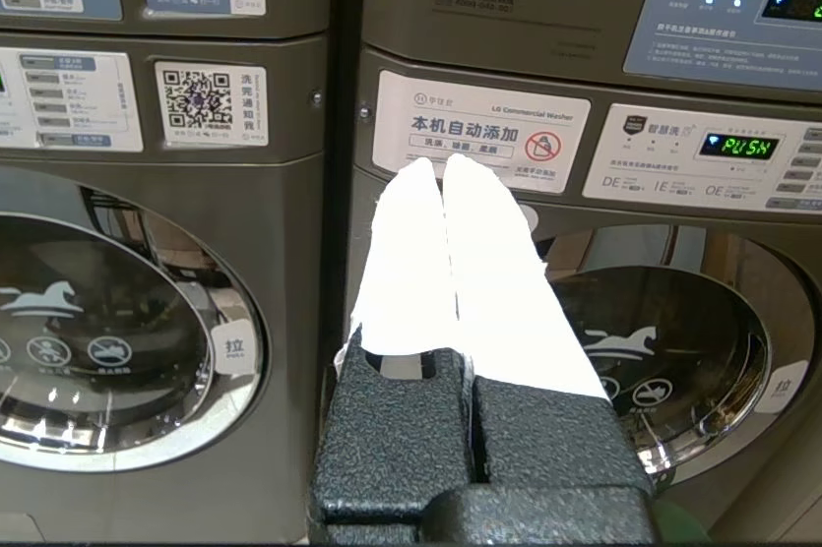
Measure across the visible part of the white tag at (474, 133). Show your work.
Physical size ≈ 18.8 cm
Edges: (376, 119), (577, 148)
Size in the image = √((577 − 376)² + (148 − 119)²) = 203 px
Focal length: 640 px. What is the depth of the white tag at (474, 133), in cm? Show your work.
Distance = focal length × physical size ÷ size in the image = 640 × 18.8 ÷ 203 = 59.3 cm
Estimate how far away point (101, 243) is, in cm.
70.7
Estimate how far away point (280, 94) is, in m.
0.60
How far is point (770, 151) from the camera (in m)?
0.59
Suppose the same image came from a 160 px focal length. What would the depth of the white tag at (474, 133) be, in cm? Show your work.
Distance = focal length × physical size ÷ size in the image = 160 × 18.8 ÷ 203 = 14.8 cm
